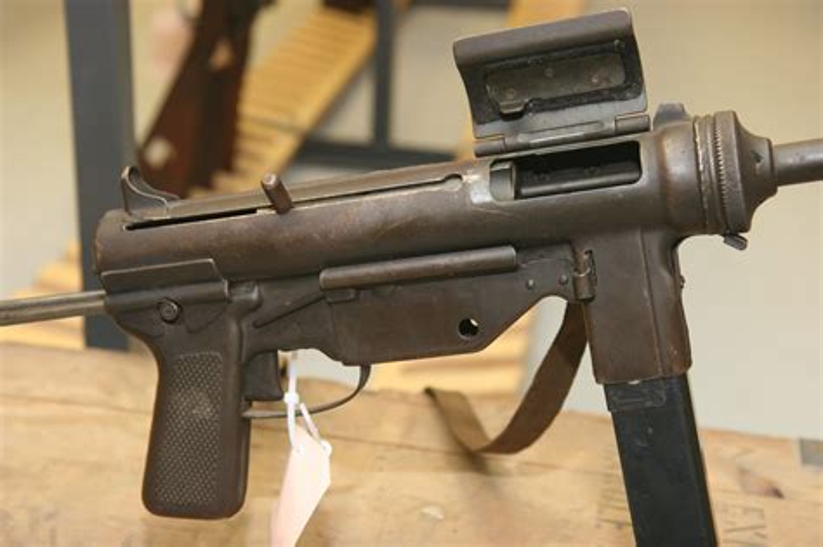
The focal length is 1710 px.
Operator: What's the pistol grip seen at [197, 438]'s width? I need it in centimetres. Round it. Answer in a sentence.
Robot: The width across the pistol grip seen at [197, 438] works out to 5 centimetres.
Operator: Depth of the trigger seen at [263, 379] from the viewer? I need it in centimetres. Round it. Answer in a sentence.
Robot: The distance from the camera to the trigger seen at [263, 379] is 81 centimetres.
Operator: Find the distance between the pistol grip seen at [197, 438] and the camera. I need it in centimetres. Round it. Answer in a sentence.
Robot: The camera is separated from the pistol grip seen at [197, 438] by 81 centimetres.
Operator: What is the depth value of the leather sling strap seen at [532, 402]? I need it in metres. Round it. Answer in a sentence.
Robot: In this image, the depth of the leather sling strap seen at [532, 402] is roughly 0.85 metres.
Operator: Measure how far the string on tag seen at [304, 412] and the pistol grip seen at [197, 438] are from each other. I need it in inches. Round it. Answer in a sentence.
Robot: The distance of the string on tag seen at [304, 412] from the pistol grip seen at [197, 438] is about 2 inches.
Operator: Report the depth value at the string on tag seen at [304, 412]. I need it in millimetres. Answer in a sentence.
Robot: In camera coordinates, the string on tag seen at [304, 412] has a depth of 822 millimetres.
